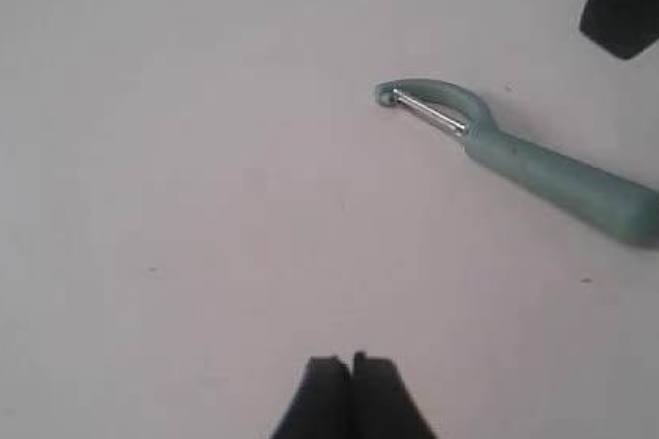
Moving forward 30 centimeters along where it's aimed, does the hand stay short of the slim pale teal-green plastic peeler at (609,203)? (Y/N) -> N
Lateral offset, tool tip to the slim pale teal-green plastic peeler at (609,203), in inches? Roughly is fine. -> 4 inches to the right or so.
